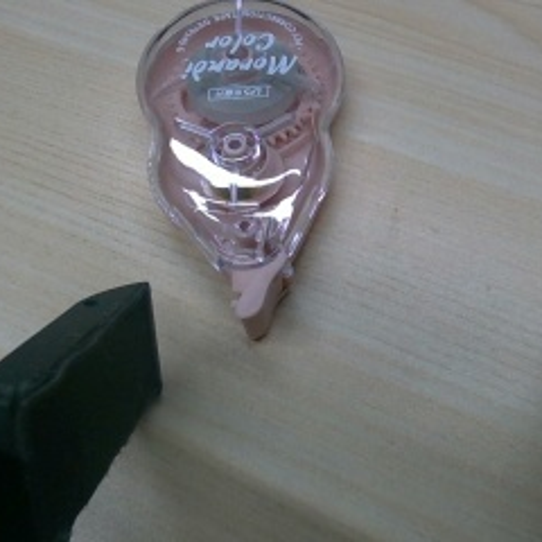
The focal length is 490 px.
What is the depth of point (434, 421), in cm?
10.0
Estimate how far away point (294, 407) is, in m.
0.10
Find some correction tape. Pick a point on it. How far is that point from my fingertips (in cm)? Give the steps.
Where the fingertips would meet: pixel (379, 299), depth ≈ 11.2 cm
Correction tape: pixel (240, 68), depth ≈ 12.2 cm
Ahead = object depth − fingertip depth = 12.2 − 11.2 = 1.0 cm
Right of the fingertips ≈ -3.4 cm
Down from the fingertips ≈ -5.7 cm
Straight-line distance = √(ahead² + right² + down²) = √(1.0² + (-3.4)² + (-5.7)²) = 6.7 cm
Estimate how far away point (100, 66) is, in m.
0.14
